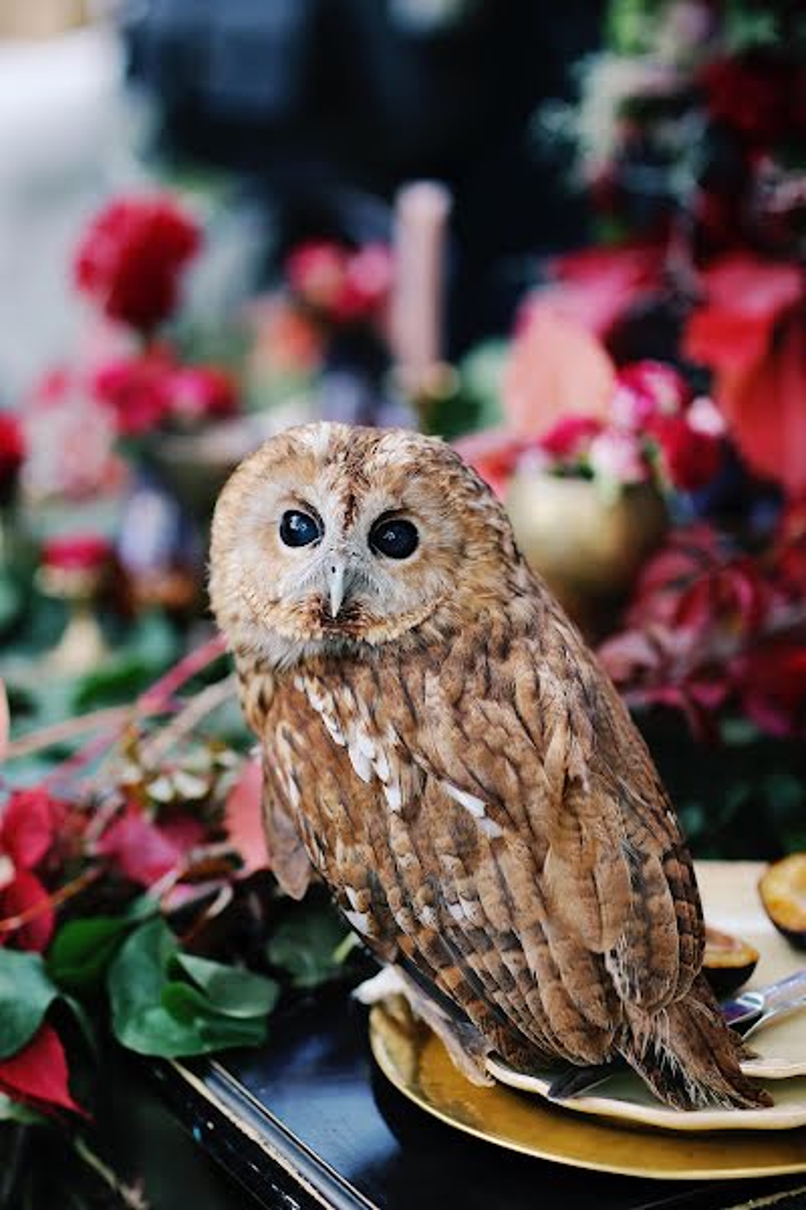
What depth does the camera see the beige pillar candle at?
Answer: around 1.94 metres
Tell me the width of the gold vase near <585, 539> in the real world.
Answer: around 0.09 metres
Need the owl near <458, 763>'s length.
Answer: around 0.34 metres
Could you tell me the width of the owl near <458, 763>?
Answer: around 0.16 metres
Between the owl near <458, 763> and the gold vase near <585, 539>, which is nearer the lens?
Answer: the owl
